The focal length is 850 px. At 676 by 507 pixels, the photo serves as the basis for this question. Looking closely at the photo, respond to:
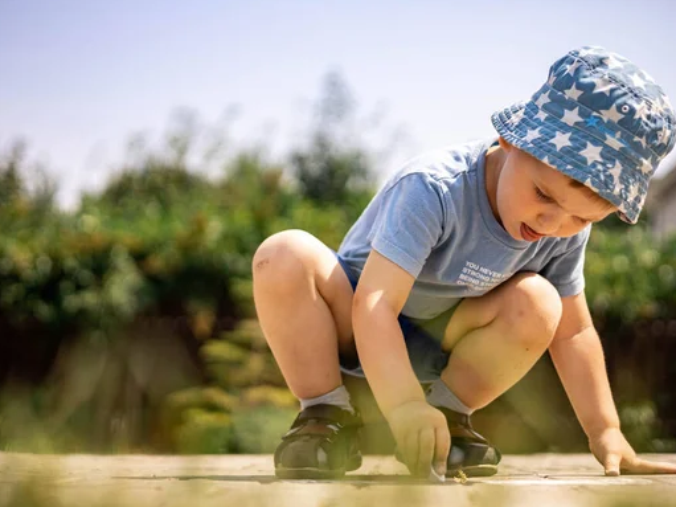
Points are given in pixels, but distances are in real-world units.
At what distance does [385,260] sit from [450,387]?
1.91 feet

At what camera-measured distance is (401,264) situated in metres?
2.08

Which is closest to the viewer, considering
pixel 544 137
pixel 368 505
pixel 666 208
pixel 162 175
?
pixel 368 505

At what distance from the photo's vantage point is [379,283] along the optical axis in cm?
207

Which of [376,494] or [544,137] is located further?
[544,137]

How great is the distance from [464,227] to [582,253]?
0.55m

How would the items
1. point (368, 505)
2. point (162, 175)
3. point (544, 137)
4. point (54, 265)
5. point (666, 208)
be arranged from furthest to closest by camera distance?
1. point (666, 208)
2. point (162, 175)
3. point (54, 265)
4. point (544, 137)
5. point (368, 505)

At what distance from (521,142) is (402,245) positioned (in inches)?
15.1

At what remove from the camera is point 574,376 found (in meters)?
2.54

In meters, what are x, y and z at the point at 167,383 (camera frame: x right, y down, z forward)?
(-1.29, 0.98, 6.46)

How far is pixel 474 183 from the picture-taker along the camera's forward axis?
7.58 ft

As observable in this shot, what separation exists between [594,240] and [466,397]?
5.91m

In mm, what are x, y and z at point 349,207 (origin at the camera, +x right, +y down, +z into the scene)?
(108, -422, 7785)

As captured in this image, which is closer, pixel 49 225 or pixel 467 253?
pixel 467 253

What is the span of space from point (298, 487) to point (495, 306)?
1051mm

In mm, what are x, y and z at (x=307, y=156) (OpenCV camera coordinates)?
(-636, -2019, 17875)

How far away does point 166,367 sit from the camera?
645 centimetres

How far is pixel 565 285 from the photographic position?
2594mm

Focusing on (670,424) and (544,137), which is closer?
(544,137)

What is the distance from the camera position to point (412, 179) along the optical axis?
222cm

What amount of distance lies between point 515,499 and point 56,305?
557 cm

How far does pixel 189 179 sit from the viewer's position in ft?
45.2

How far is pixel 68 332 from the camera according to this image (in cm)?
640
